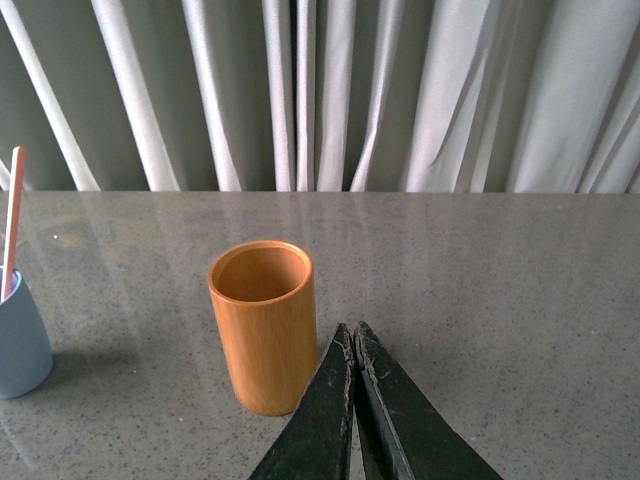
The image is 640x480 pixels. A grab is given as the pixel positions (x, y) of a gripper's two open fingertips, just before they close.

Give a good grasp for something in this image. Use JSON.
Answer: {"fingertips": [[206, 305], [319, 289]]}

